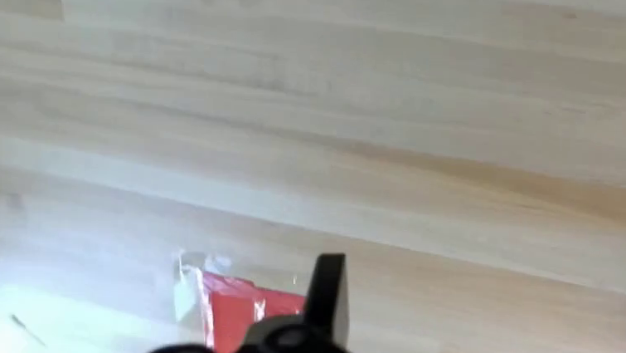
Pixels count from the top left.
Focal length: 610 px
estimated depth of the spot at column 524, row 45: 46 centimetres.
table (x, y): column 510, row 278
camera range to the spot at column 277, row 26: 54 centimetres.
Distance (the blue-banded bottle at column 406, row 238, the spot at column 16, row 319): Can't see any blue-banded bottle.
